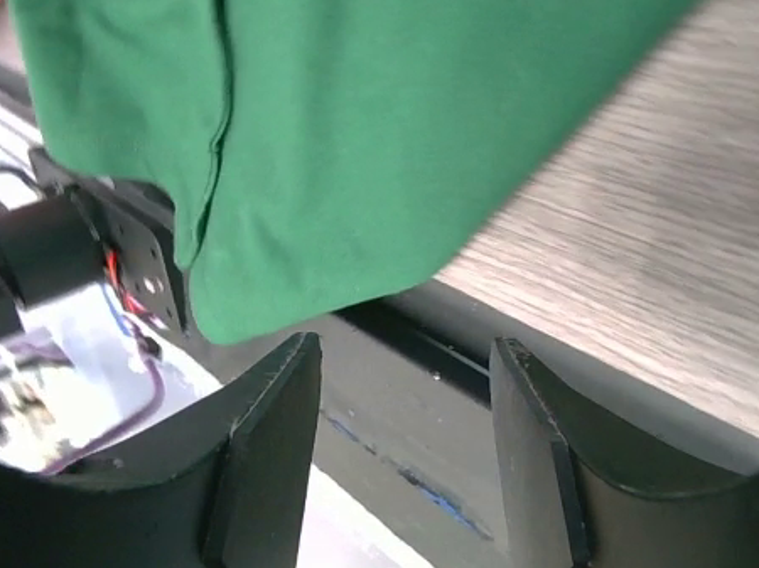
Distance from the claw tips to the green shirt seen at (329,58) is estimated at 9 centimetres.
